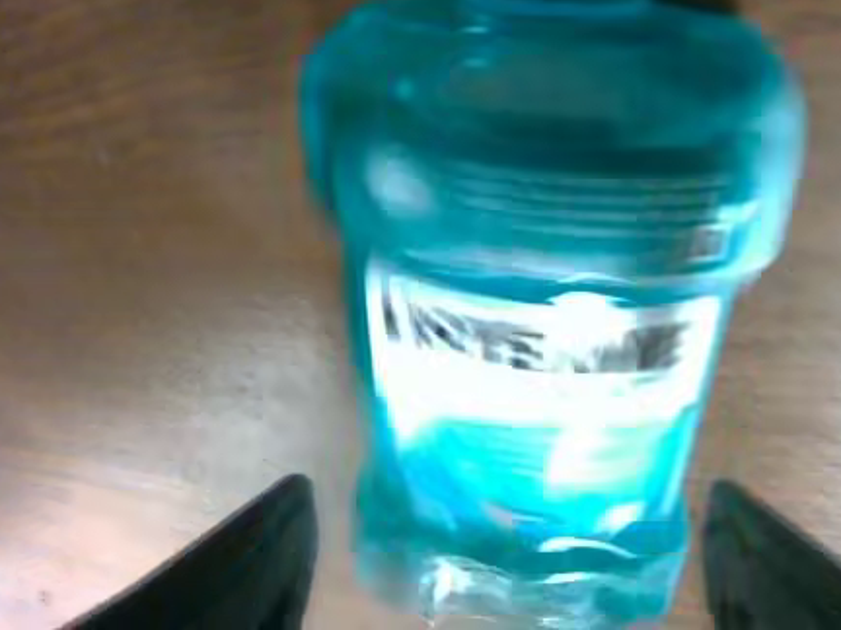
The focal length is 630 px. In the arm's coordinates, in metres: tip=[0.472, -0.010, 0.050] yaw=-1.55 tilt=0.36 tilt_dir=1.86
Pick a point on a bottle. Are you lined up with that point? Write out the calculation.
Bottle: at (542, 321)
Where the gripper would land: (532, 450)
Gap right in the image ~ 0.000 m
Gap up in the image ~ 0.024 m
Image right, in the arm's axes = (cos(yaw), sin(yaw)) = (cos(-1.55), sin(-1.55)) = (0.021, -1.000)
Image up, in the arm's axes = (-sin(yaw), cos(yaw)) = (1.000, 0.021)
Move = gap right * image right + gap up * image up = 0.000 * (0.021, -1.000) + 0.024 * (1.000, 0.021) = (0.024, 0.001) m
Goal = tip + move = (0.472, -0.010) + (0.024, 0.001) = (0.496, -0.009) m
Length of the move = sqrt(0.024**2 + 0.001**2) = 0.024 m
Lined up (within 0.02 m)? 0.024 >= 0.02, so no
